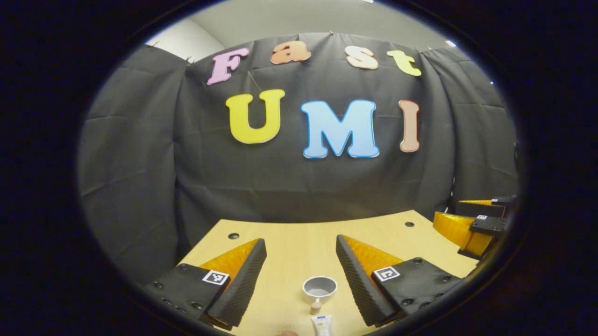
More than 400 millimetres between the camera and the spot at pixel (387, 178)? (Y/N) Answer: Y
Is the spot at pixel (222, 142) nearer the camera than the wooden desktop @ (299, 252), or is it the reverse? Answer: The wooden desktop @ (299, 252), I think.
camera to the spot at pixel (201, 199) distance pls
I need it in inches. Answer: That's 30.6 inches.
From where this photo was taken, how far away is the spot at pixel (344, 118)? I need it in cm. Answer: Looks like 69.6 centimetres.
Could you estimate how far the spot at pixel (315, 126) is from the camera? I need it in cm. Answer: 70.4 centimetres, roughly.
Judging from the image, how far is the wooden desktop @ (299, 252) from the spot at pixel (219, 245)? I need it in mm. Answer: approx 337 millimetres
